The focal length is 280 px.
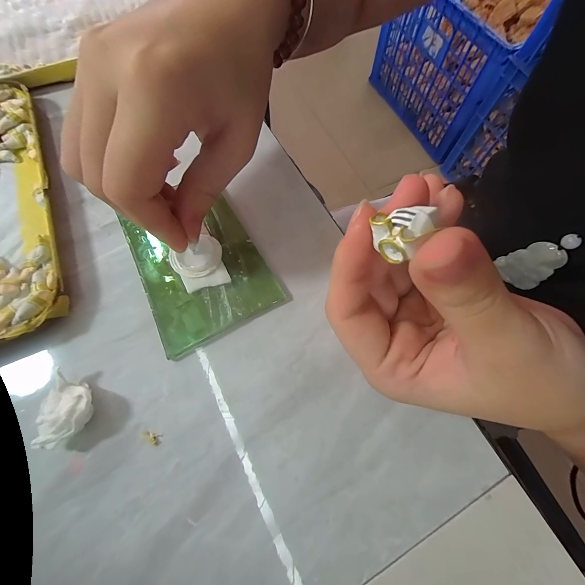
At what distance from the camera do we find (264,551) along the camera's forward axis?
0.118 meters

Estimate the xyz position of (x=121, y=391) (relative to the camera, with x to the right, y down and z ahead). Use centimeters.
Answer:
(-8.6, 5.0, 14.2)

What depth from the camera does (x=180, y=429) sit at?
13.5cm

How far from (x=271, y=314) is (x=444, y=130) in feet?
4.327

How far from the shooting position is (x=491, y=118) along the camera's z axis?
936 millimetres

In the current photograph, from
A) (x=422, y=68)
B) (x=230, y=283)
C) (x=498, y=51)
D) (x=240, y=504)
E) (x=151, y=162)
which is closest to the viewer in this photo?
(x=151, y=162)

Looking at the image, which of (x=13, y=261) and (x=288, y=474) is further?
(x=13, y=261)

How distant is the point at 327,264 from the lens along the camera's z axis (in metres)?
0.170

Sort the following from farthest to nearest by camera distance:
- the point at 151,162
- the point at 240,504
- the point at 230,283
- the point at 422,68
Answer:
the point at 422,68
the point at 230,283
the point at 240,504
the point at 151,162

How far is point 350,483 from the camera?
0.128 metres

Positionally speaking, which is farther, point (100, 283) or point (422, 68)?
point (422, 68)

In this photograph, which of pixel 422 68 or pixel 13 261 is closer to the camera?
pixel 13 261

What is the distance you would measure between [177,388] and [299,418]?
6.3cm

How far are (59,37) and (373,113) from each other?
1206 mm

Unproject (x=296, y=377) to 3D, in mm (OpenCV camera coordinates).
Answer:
(2, 43, 145)

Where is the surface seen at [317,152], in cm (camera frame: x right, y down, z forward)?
(10.6, -60.4, 122.0)

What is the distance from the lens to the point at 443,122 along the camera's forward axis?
1118 millimetres

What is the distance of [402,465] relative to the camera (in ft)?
0.432

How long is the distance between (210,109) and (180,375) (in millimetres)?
123

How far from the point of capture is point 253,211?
17.9 cm

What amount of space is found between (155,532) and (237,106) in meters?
0.185

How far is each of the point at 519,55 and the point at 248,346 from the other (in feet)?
3.734

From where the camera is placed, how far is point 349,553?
0.386ft
